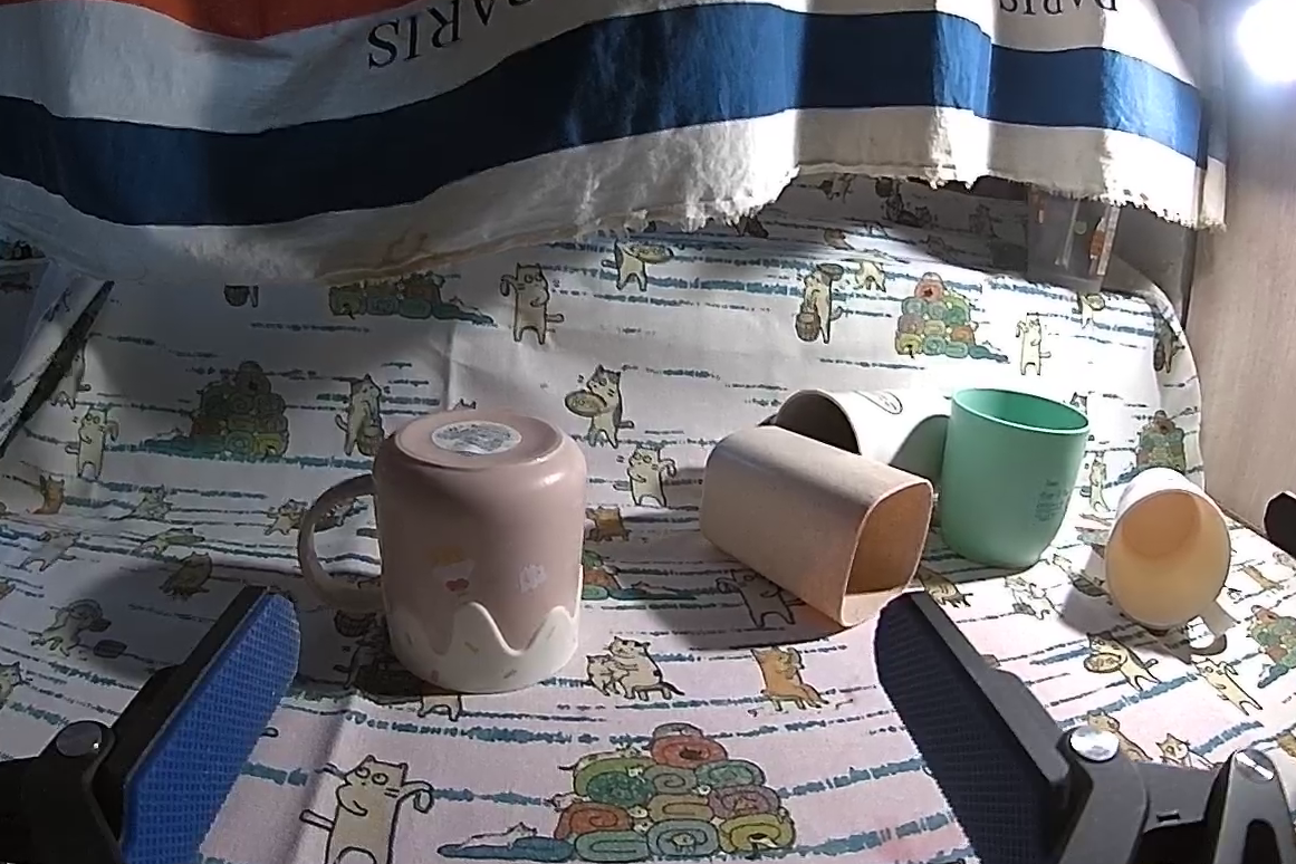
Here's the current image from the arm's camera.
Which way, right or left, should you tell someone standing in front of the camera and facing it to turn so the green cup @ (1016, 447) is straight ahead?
left
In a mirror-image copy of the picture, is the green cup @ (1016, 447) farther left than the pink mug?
yes
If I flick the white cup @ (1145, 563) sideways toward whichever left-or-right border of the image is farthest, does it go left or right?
left
